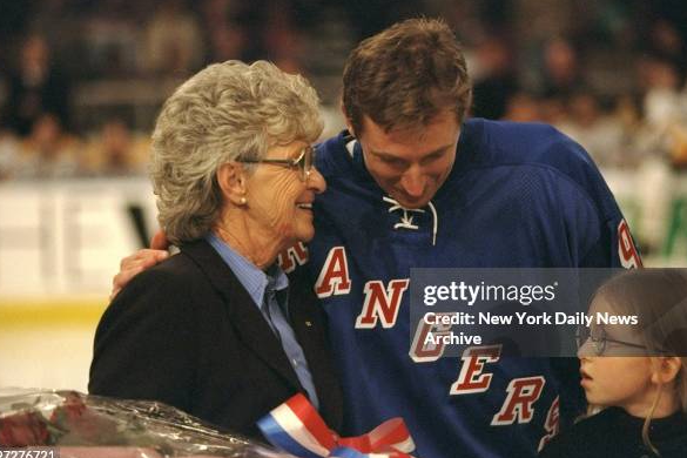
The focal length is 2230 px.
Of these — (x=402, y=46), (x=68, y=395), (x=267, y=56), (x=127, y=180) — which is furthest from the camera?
(x=267, y=56)

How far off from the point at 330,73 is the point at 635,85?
2.23 metres

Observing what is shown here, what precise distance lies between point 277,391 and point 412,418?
1.59 feet

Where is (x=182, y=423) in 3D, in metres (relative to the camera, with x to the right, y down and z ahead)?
(-0.26, 0.32, 3.67)

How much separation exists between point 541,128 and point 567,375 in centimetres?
54

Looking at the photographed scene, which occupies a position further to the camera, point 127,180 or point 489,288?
point 127,180

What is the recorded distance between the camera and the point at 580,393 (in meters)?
4.67

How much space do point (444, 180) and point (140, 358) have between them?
953mm

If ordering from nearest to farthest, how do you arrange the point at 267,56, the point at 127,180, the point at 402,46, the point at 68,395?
1. the point at 68,395
2. the point at 402,46
3. the point at 127,180
4. the point at 267,56

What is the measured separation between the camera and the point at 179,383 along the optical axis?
4.02 meters

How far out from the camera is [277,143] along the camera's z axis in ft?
14.2

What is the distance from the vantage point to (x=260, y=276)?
4.39 meters

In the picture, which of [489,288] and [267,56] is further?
[267,56]

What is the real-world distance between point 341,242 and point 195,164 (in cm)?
59

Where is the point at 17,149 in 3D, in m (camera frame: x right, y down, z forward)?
(-1.95, -0.47, 13.35)

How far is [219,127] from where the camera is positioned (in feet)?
13.8

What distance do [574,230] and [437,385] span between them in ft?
1.40

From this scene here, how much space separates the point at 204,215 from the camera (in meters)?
4.38

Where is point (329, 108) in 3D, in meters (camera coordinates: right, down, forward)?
(-0.09, -0.75, 13.98)

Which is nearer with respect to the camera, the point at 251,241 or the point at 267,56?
the point at 251,241

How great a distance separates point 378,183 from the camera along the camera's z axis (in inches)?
186

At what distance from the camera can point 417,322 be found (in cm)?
457

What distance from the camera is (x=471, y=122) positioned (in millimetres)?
4848
